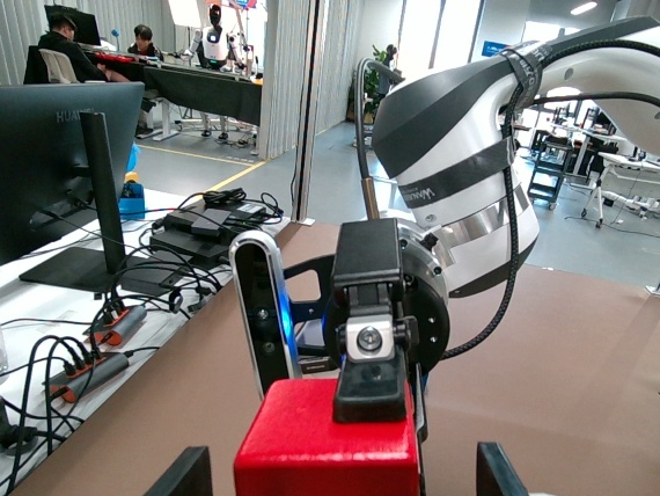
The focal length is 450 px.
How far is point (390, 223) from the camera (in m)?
0.255
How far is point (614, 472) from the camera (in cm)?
67.6
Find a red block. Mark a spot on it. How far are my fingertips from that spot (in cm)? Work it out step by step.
Where the fingertips would meet: pixel (345, 453), depth: about 16.4 cm
Red block: pixel (328, 487), depth: about 13.0 cm
Ahead = object depth - fingertip depth = 13.0 - 16.4 = -3.4 cm
Right of the fingertips: about -0.3 cm
Down from the fingertips: about -0.3 cm
Total distance = sqrt(ahead^2 + right^2 + down^2) = sqrt((-3.4)^2 + (-0.3)^2 + (-0.3)^2) = 3.4 cm
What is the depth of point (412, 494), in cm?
13.0
